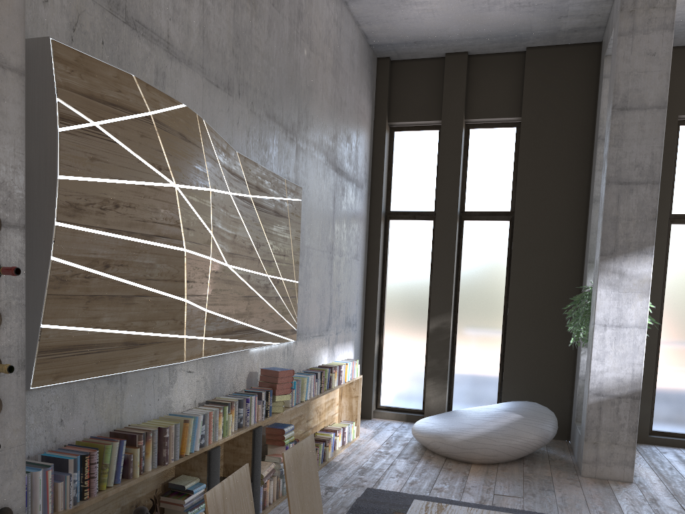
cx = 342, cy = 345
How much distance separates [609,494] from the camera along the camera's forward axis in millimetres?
5687

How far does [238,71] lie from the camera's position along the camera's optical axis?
4.44 metres

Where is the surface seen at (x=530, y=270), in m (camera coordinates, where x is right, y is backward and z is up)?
(2.50, -7.82, 1.00)

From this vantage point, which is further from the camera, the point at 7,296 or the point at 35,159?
the point at 35,159

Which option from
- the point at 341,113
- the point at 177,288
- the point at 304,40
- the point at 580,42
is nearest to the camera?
the point at 177,288

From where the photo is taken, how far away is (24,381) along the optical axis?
230 centimetres

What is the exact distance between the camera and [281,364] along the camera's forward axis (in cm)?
566

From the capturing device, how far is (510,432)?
6.39 metres

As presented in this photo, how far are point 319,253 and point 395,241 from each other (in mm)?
2462

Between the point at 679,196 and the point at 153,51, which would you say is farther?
the point at 679,196

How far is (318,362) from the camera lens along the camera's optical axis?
22.0 feet

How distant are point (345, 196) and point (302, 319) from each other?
1.99 meters

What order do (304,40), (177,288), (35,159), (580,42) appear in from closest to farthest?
(35,159) < (177,288) < (304,40) < (580,42)

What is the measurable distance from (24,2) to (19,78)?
283mm

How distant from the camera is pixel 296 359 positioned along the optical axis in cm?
603

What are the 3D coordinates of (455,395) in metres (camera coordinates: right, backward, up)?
(1.64, -8.55, -0.73)

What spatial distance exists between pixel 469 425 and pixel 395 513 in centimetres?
208

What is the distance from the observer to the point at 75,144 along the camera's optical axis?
2.58m

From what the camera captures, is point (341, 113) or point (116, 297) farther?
point (341, 113)

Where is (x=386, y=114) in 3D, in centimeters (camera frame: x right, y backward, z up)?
(62, -824, 324)

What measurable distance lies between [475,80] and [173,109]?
5.96 meters

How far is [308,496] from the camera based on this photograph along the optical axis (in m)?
2.49

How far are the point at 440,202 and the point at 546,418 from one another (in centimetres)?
330
